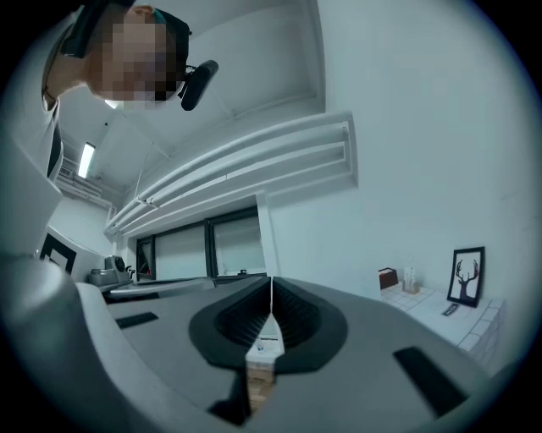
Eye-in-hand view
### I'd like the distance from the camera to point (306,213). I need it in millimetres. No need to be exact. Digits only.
1177

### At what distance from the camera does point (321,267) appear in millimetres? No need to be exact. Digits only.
1005

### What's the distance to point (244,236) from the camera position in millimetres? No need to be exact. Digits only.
1419

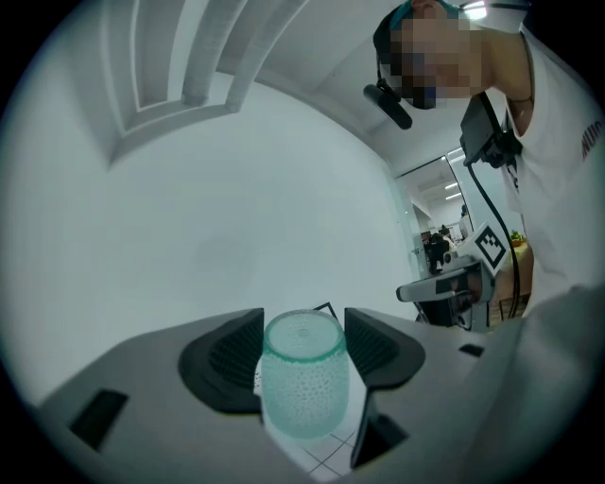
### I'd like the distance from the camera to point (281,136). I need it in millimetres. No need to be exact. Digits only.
741

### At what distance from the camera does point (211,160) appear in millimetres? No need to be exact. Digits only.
478

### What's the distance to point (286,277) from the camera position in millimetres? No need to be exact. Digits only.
555

